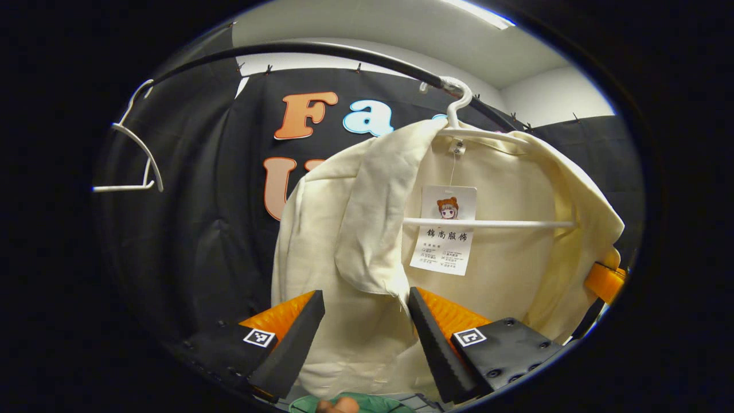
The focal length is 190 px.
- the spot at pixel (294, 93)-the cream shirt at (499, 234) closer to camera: the cream shirt at (499, 234)
